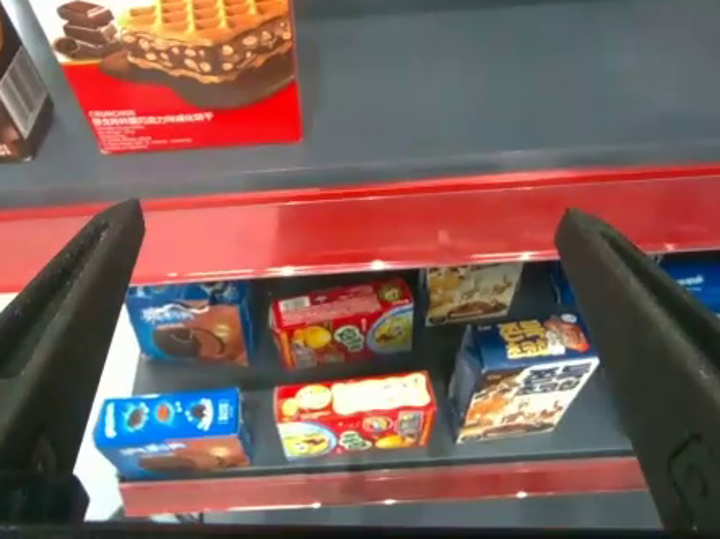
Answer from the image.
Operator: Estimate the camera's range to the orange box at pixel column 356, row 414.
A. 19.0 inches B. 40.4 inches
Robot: A.
